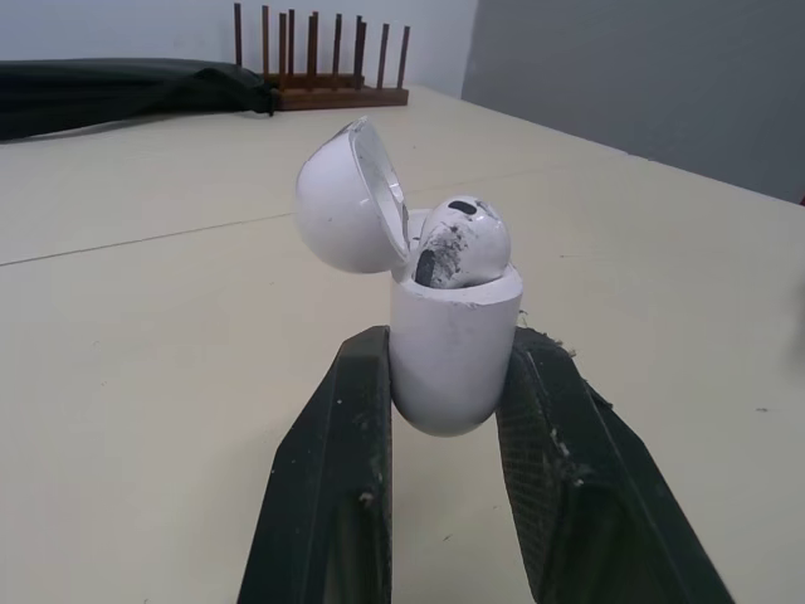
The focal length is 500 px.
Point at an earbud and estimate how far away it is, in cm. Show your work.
Position in the image: (466, 244)
Opposite edges: (462, 196), (462, 287)
Span in pixels = 287 − 196 = 91 px
Physical span ≈ 1.4 cm
Depth = focal length × physical span / span in pixels = 500 × 1.4 / 91 = 7.7 cm
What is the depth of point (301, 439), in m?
0.066
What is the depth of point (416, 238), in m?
0.075
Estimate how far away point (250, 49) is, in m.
0.640
